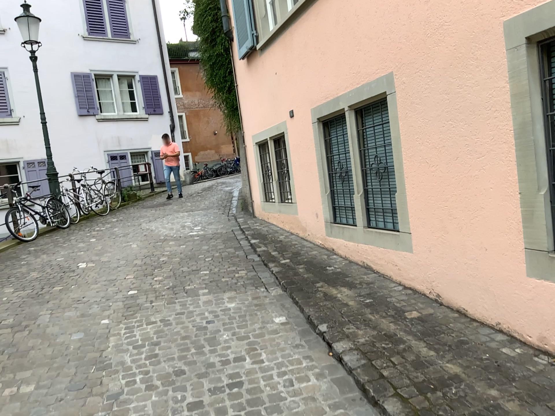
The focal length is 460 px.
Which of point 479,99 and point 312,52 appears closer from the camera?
point 479,99

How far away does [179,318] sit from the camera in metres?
3.83

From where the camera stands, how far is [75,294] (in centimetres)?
466

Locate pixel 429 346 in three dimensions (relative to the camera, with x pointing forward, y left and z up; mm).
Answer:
(2801, -948, -839)

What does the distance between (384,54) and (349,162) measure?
47.2 inches

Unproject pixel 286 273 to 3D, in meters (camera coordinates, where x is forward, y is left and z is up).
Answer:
(4.68, -0.14, -0.66)

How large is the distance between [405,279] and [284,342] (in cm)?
119

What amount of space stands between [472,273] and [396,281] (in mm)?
998

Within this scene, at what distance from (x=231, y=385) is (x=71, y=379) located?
108cm

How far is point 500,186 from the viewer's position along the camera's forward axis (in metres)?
2.66

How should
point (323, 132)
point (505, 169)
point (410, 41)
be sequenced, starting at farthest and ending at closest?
point (323, 132) > point (410, 41) > point (505, 169)

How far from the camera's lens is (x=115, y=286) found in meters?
4.88

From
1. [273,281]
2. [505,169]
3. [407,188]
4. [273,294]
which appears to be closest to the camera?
[505,169]

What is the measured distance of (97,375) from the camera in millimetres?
2982

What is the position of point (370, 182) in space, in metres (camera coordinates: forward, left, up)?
(4.15, -0.88, 0.24)

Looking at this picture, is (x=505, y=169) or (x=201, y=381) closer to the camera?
(x=505, y=169)

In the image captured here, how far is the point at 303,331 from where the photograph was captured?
3389mm

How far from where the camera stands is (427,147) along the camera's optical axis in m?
3.22

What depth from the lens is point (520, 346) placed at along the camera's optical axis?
2682 mm

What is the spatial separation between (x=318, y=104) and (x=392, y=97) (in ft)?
4.33

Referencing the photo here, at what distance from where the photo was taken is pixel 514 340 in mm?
2779

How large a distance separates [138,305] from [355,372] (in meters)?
2.32
